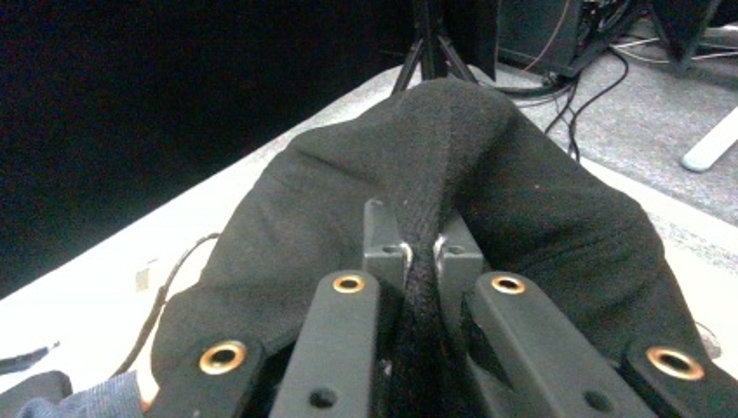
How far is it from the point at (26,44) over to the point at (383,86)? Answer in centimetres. Approx. 112.8 cm.
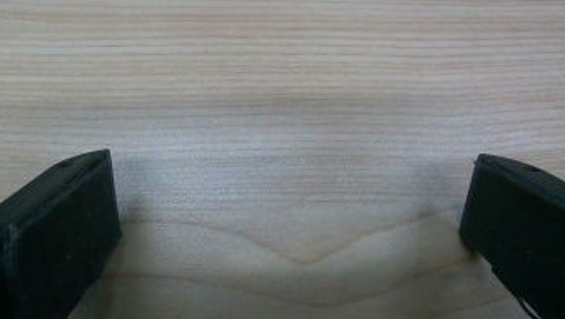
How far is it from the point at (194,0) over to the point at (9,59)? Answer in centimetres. Approx. 6.7 cm.
